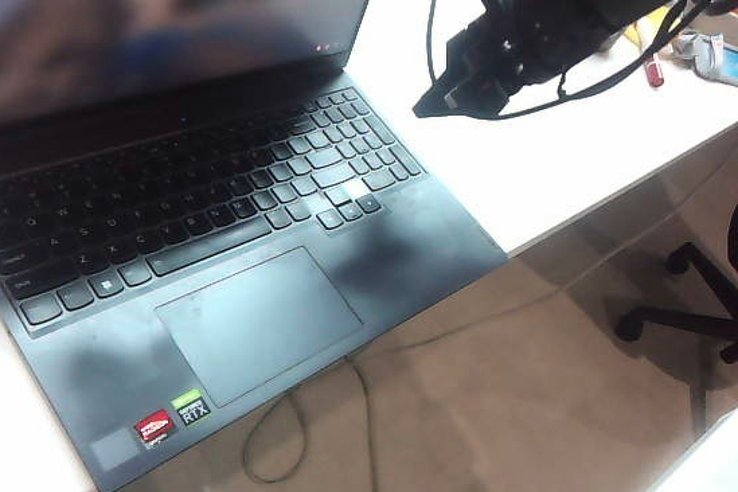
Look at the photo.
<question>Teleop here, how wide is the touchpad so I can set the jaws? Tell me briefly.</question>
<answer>7.2 cm</answer>
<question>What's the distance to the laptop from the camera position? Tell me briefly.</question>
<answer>I'd estimate 42.5 cm.</answer>
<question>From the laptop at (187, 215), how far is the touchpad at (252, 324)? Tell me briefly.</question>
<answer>Somewhere around 9.3 cm.</answer>
